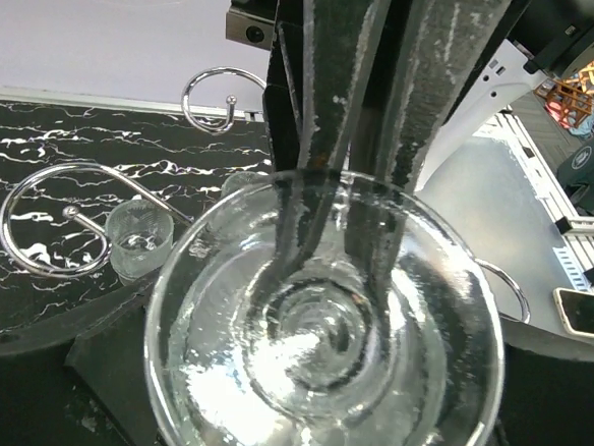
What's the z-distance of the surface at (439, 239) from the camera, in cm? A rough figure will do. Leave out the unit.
7
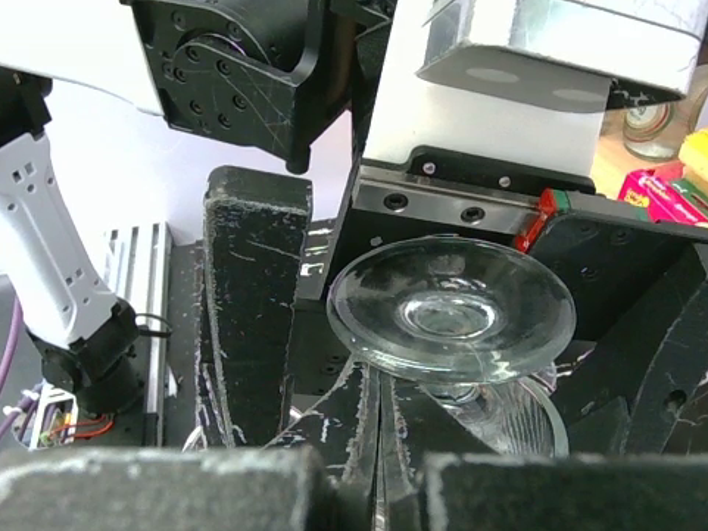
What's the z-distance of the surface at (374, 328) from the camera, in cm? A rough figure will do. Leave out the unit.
13
